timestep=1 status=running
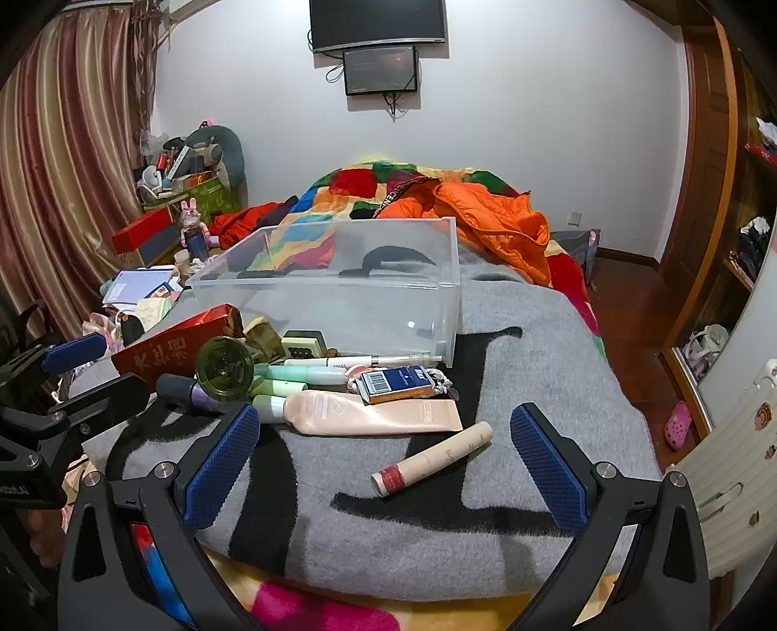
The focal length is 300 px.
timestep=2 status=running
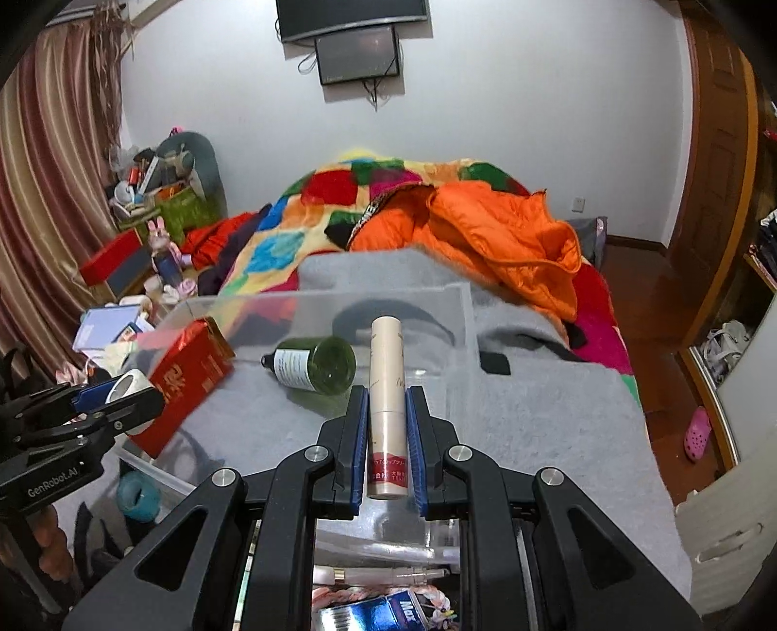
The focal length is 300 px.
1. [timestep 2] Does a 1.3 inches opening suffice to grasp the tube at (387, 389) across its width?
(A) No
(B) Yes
B
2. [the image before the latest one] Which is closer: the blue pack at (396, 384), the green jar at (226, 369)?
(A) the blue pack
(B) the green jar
B
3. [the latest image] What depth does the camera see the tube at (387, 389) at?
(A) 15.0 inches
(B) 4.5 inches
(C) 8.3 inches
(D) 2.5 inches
B
